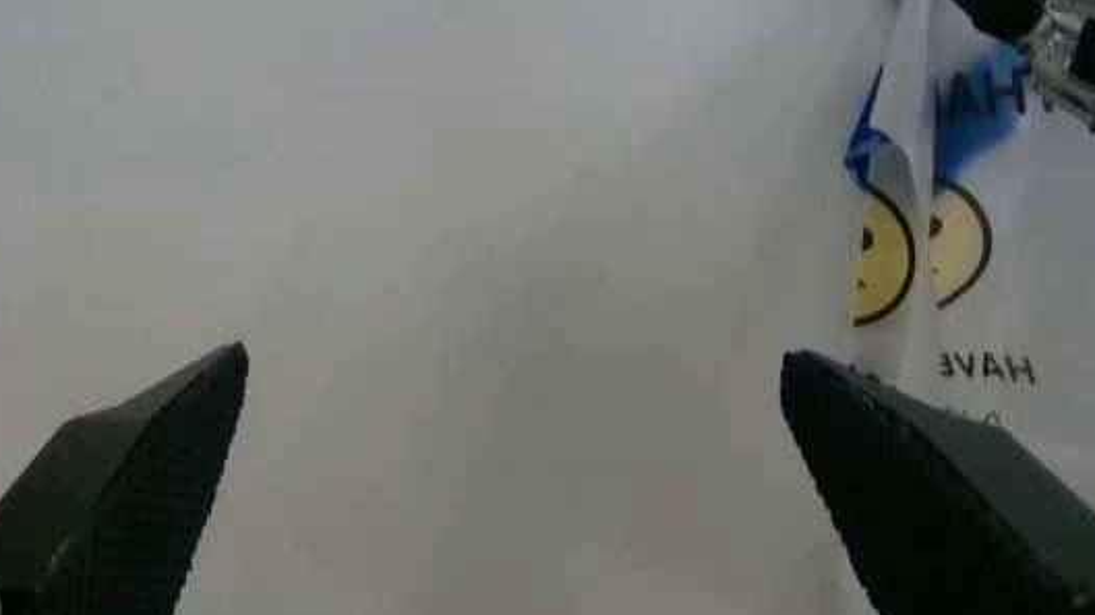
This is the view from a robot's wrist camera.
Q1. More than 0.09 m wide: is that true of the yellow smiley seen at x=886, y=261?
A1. nope

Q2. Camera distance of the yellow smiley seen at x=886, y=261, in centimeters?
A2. 50.2

